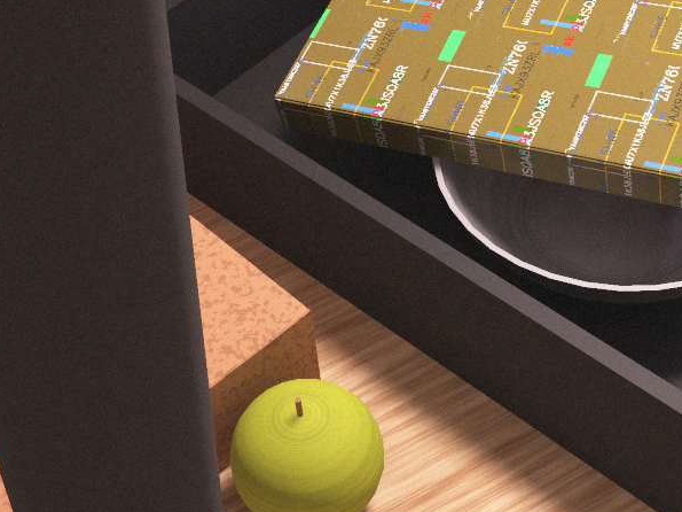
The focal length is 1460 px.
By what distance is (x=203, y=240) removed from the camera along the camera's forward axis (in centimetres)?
66.2

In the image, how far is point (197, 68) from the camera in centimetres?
79.1

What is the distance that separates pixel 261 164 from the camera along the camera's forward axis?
68.8 cm

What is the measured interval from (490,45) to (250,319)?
18.5cm

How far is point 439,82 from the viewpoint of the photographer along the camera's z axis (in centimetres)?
69.4

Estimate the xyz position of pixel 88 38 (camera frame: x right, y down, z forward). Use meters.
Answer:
(-0.036, -0.031, 0.208)

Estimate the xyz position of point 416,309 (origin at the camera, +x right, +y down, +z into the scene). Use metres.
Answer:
(0.035, 0.024, 0.665)

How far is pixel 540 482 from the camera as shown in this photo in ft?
2.081

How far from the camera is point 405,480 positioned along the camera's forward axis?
0.640 m

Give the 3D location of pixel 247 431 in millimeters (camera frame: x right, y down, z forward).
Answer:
(-39, 72, 600)

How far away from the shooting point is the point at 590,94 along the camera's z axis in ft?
2.197

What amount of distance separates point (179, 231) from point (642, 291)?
403 millimetres

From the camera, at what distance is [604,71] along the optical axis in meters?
0.677

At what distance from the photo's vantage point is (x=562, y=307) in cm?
69.4
